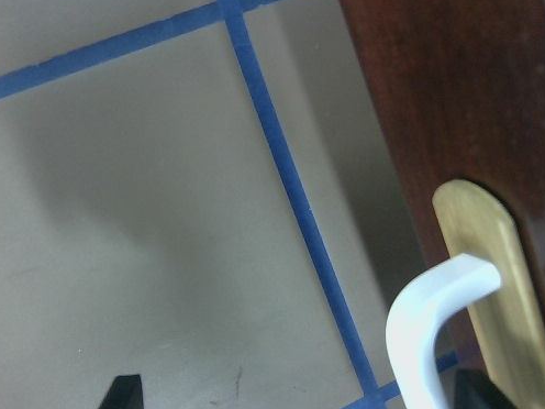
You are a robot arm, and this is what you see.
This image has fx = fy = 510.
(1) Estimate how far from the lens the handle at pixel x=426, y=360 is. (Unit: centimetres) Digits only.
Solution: 13.2
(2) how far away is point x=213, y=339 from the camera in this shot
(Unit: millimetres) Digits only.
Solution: 281
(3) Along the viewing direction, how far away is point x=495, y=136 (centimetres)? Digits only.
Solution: 13.5
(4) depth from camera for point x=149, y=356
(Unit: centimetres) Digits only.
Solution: 27.3
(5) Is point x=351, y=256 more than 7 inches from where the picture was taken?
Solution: yes
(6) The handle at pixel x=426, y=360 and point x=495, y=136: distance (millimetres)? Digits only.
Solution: 60
